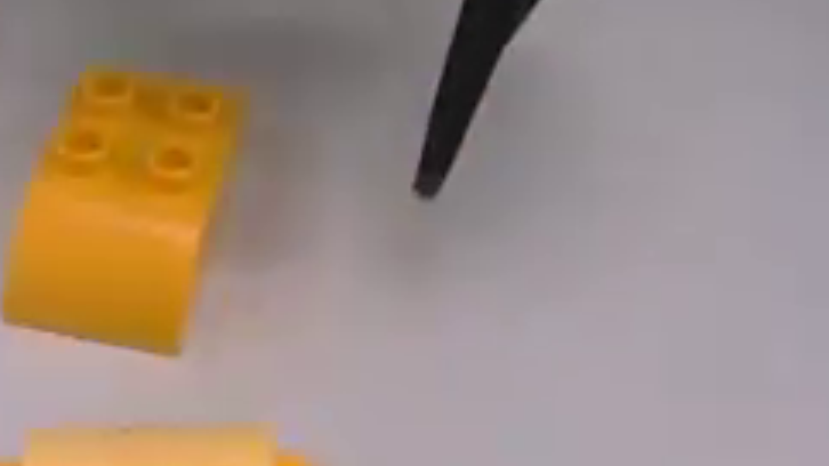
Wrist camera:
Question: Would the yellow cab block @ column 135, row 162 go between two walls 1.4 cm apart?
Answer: no

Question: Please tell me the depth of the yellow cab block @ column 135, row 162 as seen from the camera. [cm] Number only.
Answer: 23.5

